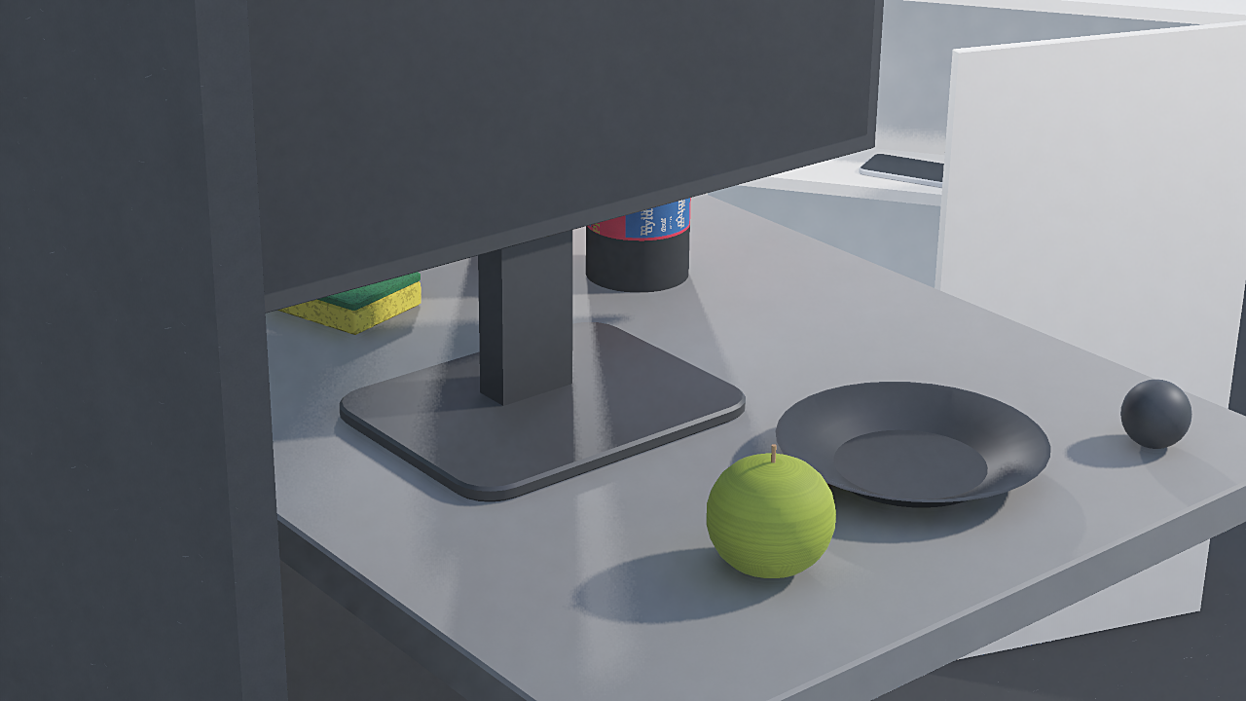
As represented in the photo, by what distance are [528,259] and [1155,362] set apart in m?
1.59

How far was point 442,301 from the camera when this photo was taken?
1.55 meters

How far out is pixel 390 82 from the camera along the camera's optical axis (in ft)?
4.00

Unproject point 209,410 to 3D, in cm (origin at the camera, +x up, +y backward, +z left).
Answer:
(-2.2, -80.8, 15.4)

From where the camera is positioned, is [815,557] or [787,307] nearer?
[815,557]

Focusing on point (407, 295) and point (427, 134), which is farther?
point (407, 295)

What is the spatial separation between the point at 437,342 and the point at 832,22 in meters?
0.34

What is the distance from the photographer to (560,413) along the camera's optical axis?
53.41 inches

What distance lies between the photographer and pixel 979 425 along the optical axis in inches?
52.94

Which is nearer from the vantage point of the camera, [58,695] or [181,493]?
[181,493]

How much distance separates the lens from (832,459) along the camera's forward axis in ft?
4.32

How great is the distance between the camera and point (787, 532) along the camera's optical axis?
3.789 feet

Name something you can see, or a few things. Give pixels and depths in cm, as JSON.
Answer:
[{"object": "ball", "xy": [1155, 414], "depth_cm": 131.9}, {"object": "plate", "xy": [914, 442], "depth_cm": 133.9}]

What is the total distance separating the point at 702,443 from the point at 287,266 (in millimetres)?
289

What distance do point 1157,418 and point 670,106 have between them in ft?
1.17

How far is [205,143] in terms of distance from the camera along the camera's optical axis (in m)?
0.76

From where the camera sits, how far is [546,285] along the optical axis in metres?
1.36

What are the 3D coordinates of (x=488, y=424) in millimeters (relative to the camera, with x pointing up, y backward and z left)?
(-46, -1340, 83)
